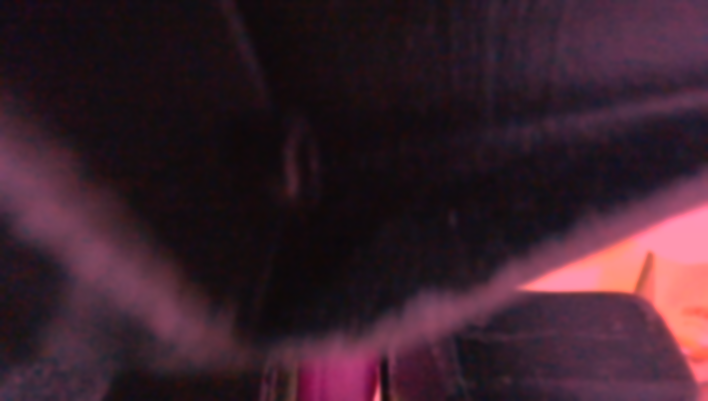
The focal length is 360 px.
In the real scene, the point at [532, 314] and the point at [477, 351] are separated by 0.6 cm, point to point.
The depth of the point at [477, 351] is 3.2 cm.
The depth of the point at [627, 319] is 3.3 cm.
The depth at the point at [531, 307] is 3.4 cm.
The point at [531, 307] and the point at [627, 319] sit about 0.9 cm from each other.
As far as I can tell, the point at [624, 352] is 3.1 cm from the camera.
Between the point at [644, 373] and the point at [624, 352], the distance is 0.2 cm.
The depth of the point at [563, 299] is 3.5 cm.
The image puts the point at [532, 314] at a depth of 3.4 cm.
